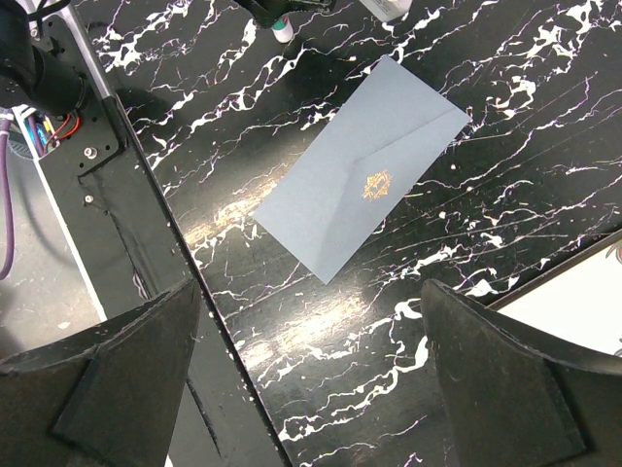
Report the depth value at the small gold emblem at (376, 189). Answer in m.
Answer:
approximately 0.386m
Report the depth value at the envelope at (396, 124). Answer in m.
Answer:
approximately 0.385m
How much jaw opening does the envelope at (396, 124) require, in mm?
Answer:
approximately 108mm
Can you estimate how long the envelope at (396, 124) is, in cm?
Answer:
approximately 21.9cm
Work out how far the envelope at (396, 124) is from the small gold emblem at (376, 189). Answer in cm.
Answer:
approximately 6.9cm
